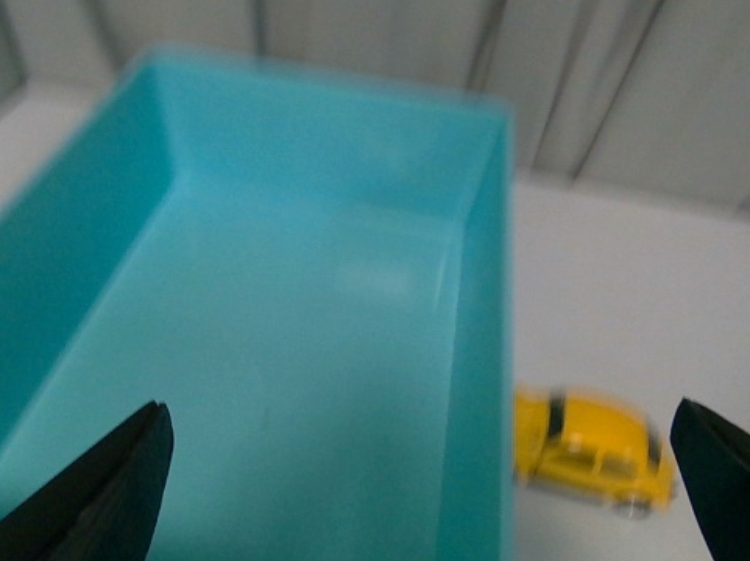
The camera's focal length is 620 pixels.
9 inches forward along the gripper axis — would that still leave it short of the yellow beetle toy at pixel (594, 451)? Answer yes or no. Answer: no
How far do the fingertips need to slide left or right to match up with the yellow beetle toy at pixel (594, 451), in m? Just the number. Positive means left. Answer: -0.106
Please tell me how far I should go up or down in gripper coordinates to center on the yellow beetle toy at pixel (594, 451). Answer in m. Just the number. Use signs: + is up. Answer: -0.154
